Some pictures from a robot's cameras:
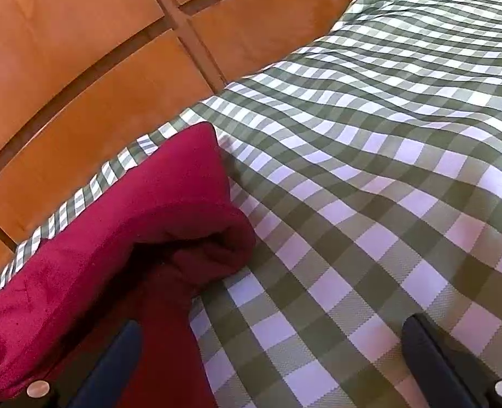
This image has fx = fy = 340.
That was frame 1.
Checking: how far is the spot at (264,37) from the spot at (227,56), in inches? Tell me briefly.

About 2.4 inches, straight-line.

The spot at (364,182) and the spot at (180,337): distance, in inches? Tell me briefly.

About 4.8 inches, straight-line.

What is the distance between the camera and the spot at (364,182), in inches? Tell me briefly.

Somewhere near 6.8 inches.

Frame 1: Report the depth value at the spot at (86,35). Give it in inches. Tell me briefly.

13.8 inches from the camera.

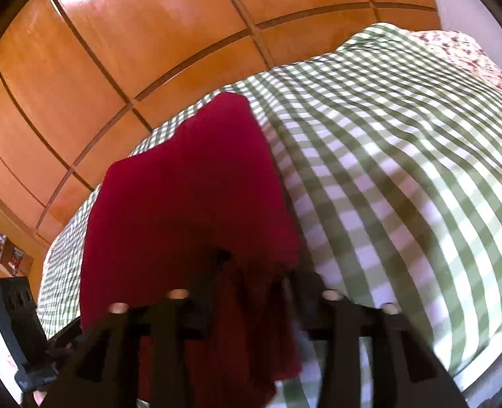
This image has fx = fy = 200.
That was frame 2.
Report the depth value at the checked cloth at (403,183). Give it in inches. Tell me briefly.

5.2 inches or so.

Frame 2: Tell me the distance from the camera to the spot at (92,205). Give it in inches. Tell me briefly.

It's about 19.8 inches away.

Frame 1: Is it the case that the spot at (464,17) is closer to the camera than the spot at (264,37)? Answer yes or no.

yes

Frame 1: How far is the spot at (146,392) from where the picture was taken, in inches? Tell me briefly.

The camera is 4.7 inches from the spot at (146,392).

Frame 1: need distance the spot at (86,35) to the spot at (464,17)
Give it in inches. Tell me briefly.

Estimated: 17.6 inches.

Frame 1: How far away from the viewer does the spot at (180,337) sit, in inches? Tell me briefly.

The spot at (180,337) sits about 5.7 inches away.

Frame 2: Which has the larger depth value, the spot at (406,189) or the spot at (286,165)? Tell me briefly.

The spot at (286,165) is further away.

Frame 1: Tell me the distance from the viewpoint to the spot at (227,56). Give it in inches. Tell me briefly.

17.0 inches from the camera.

